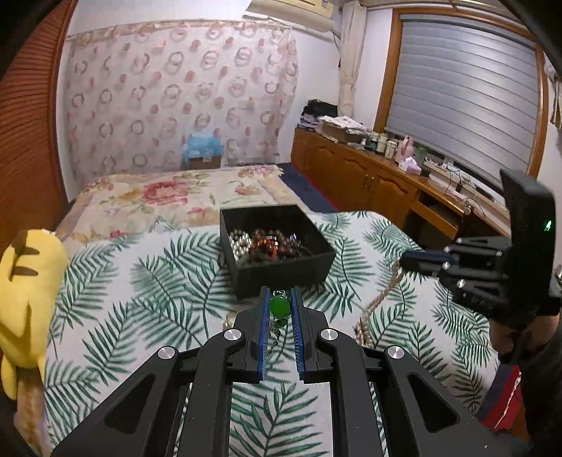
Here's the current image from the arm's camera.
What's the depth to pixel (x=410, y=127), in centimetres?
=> 145.6
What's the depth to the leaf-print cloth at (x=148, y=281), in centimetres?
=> 24.7
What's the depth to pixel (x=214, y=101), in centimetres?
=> 164.8
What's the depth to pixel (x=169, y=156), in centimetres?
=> 174.9
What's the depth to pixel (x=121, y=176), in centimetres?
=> 106.0
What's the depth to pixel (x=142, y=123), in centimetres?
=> 142.8
